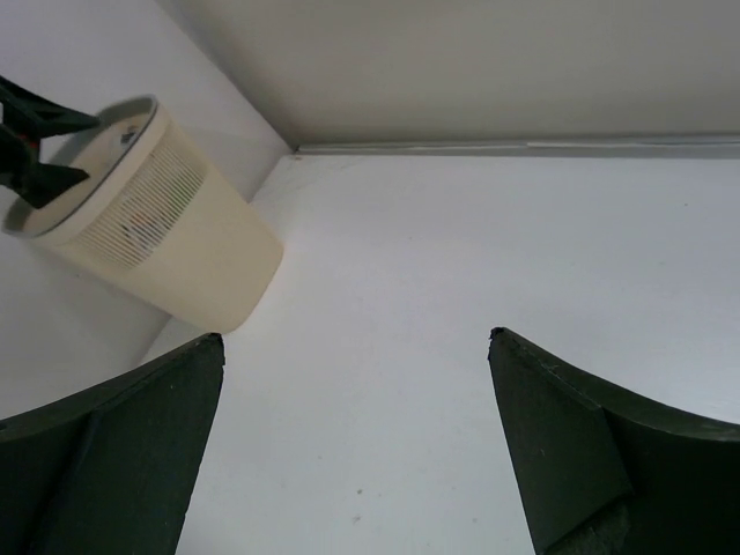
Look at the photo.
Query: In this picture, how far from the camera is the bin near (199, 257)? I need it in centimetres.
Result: Around 64.3 cm.
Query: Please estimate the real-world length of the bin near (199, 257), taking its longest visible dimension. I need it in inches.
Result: Estimated 14.7 in.
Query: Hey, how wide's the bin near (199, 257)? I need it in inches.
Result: Around 8.7 in, I'd say.
